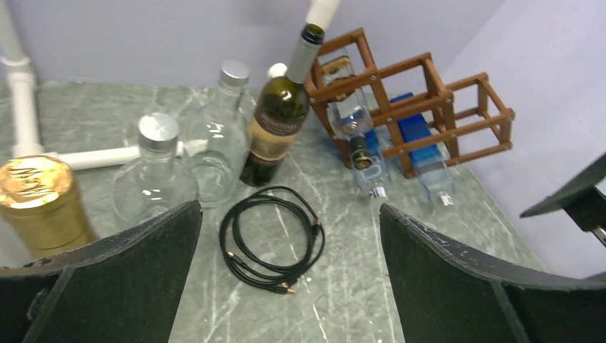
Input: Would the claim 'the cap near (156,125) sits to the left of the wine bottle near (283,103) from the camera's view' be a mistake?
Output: No.
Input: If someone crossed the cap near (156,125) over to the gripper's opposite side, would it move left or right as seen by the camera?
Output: Right.
